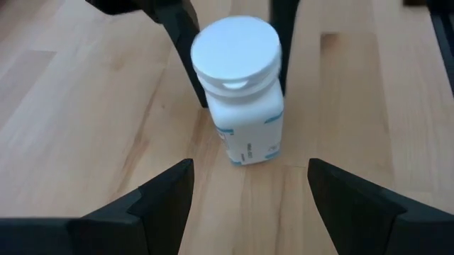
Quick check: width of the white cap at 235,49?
~3.7 cm.
